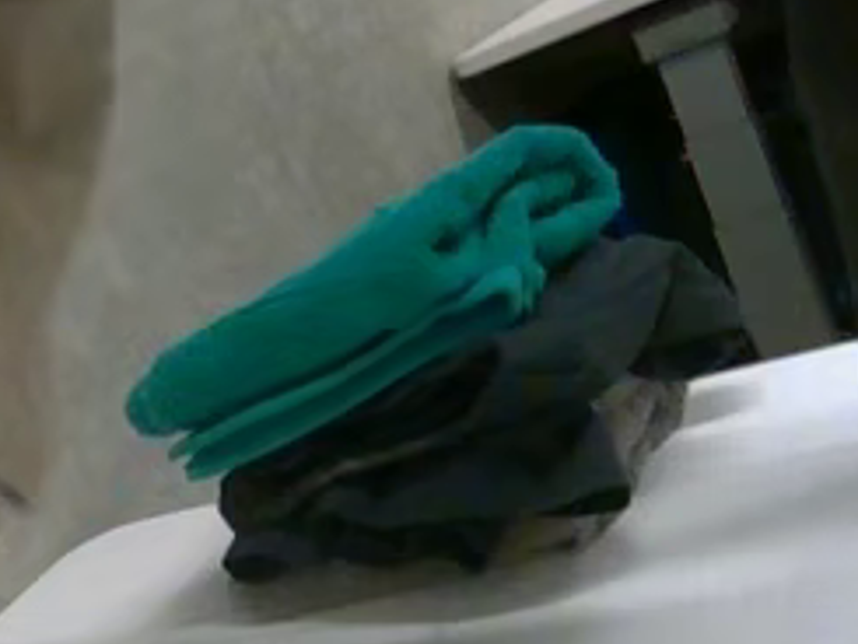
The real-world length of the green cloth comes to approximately 245 mm.
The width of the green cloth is 62 mm.
